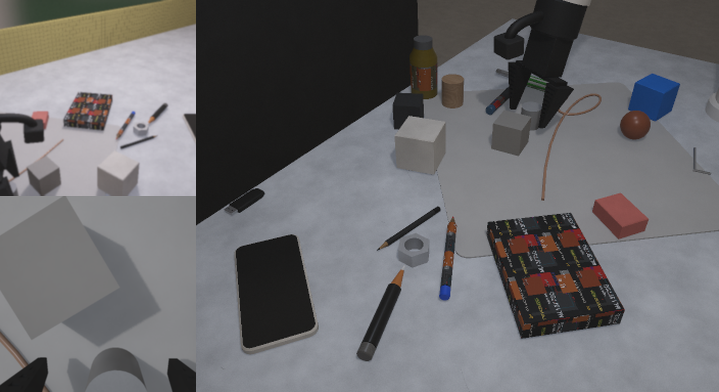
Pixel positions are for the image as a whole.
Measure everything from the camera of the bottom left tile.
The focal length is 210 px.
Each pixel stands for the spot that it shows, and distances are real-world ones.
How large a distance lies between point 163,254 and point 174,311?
35 mm

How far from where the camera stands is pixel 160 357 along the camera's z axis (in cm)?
12.7

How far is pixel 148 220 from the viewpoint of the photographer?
0.399ft

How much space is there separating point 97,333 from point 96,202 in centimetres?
7.8

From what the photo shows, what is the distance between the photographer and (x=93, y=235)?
4.91 inches

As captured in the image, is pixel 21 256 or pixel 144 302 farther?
pixel 144 302

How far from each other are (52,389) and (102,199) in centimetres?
12.0

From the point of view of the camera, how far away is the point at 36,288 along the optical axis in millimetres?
86

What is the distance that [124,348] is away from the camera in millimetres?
128

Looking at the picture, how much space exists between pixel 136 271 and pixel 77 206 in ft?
0.168

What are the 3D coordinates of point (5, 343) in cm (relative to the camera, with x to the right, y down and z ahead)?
(-5.5, 2.9, 12.9)

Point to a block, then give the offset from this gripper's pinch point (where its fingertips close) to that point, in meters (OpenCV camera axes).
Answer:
(48,268), offset (-0.025, -0.048, -0.025)

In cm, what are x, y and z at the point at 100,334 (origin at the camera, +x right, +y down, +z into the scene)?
(0.2, 2.5, 12.8)

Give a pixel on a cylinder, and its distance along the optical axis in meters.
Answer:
(115, 372), 0.096 meters

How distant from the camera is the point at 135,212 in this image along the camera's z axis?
0.122 meters

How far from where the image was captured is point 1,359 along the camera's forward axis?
13.4 centimetres

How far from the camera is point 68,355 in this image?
5.14 inches
